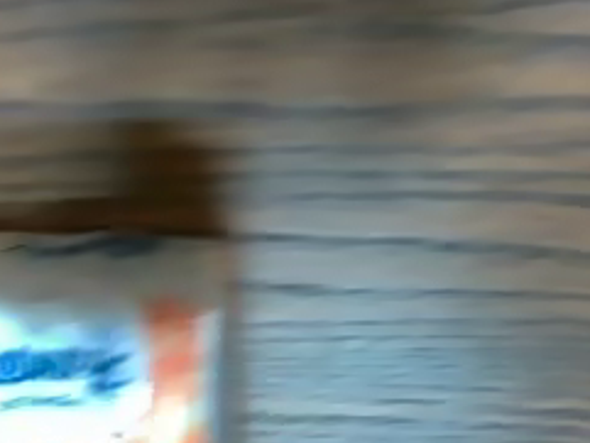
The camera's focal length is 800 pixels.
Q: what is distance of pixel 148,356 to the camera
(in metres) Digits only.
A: 0.11
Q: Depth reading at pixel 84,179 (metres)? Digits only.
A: 0.13
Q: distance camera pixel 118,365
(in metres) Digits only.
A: 0.11
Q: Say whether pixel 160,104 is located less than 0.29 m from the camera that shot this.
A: Yes.
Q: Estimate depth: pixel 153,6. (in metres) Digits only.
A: 0.12
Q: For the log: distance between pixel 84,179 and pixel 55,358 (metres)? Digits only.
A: 0.03
